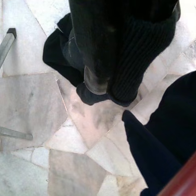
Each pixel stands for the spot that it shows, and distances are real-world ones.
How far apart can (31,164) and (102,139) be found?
0.31m

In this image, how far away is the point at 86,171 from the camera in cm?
69.8

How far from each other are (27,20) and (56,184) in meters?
0.66

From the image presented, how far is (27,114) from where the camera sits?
0.64 m

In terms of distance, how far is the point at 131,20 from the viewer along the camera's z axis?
0.06 m

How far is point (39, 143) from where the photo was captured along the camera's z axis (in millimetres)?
662

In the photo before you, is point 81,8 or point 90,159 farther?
point 90,159

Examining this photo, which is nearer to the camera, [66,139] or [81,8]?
[81,8]

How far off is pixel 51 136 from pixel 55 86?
0.20 m

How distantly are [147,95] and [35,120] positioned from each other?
1.460 feet

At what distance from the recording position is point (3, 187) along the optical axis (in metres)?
0.71

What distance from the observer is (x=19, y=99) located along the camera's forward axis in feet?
2.06

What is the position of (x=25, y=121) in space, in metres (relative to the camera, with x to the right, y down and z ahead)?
(-0.282, 0.089, 0.645)

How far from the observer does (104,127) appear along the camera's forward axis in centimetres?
65.7

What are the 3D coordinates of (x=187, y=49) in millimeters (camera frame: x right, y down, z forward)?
(345, -187, 598)

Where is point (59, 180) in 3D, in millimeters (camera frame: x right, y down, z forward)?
(-165, 356, 704)

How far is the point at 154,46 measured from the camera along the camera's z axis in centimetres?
7.1

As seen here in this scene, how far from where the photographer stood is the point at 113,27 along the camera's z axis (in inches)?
2.66

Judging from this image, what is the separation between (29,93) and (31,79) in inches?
2.16

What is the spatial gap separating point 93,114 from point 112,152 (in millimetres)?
192
